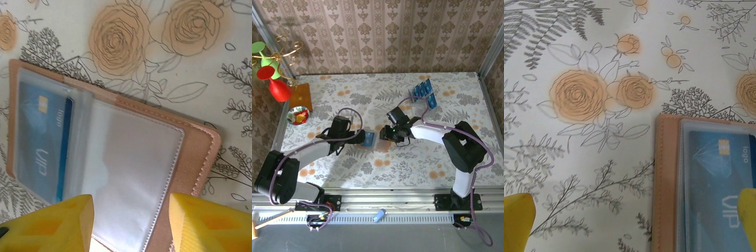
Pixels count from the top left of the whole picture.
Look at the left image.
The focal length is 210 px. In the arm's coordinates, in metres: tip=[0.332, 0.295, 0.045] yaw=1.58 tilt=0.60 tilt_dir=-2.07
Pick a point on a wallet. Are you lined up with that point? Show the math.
Wallet: at (197, 152)
Spot straight below the gripper: (157, 179)
Gap right in the image: about 0.022 m
Gap up in the image: about 0.020 m
Image right, in the arm's axes = (cos(yaw), sin(yaw)) = (cos(1.58), sin(1.58)) = (-0.009, 1.000)
Image up, in the arm's axes = (-sin(yaw), cos(yaw)) = (-1.000, -0.009)
Move = gap right * image right + gap up * image up = 0.022 * (-0.009, 1.000) + 0.020 * (-1.000, -0.009) = (-0.020, 0.022) m
Target = tip + move = (0.332, 0.295) + (-0.020, 0.022) = (0.312, 0.317) m
Length of the move = sqrt((-0.020)^2 + 0.022^2) = 0.030 m
Lined up (within 0.02 m)? 0.030 >= 0.02, so no
